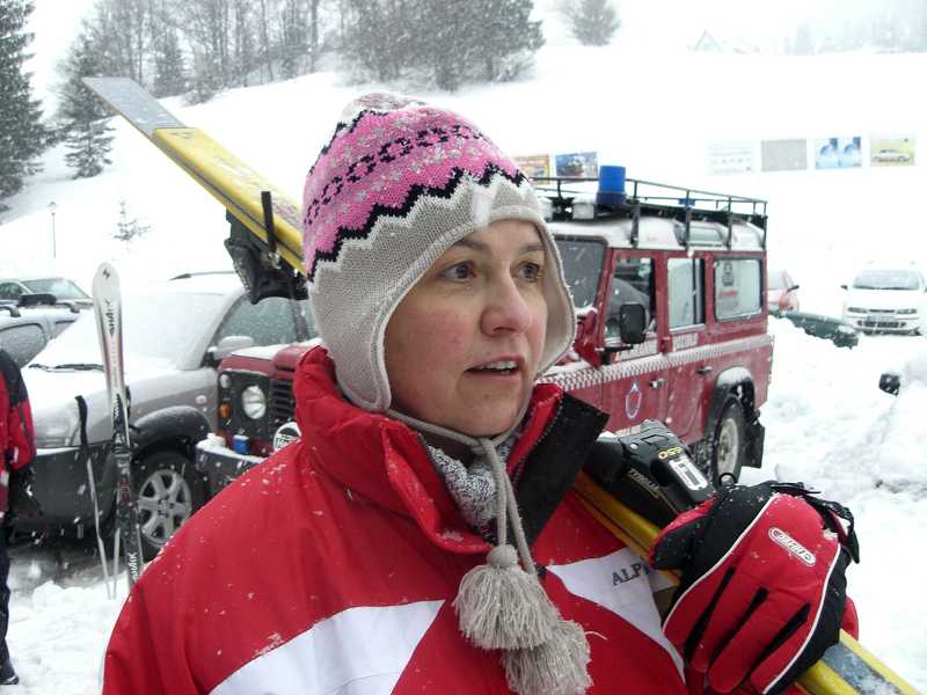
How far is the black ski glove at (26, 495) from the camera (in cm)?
405.0
